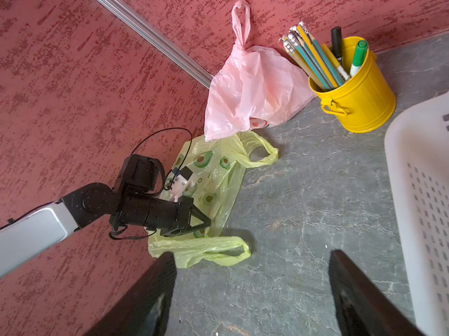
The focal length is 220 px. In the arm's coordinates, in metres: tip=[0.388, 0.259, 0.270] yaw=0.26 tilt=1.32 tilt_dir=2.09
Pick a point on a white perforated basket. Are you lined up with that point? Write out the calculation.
White perforated basket: at (410, 127)
Going straight down, the gripper lands at: (421, 319)
Offset right in the picture ≈ 0.083 m (measured parallel to the ground, though from here the point appears left of the landing spot)
Offset up in the picture ≈ 0.136 m
Picture right, in the arm's axes = (cos(yaw), sin(yaw)) = (cos(0.26), sin(0.26)) = (0.966, 0.257)
Picture up, in the arm's axes = (-sin(yaw), cos(yaw)) = (-0.257, 0.966)
Move = offset right · picture right + offset up · picture up = 0.083 · (0.966, 0.257) + 0.136 · (-0.257, 0.966) = (0.045, 0.153) m
New position = tip + move = (0.388, 0.259) + (0.045, 0.153) = (0.433, 0.412) m
Length of the move = √(0.045² + 0.153²) = 0.159 m
Lined up (within 0.02 m)? 0.159 ≥ 0.02, so no
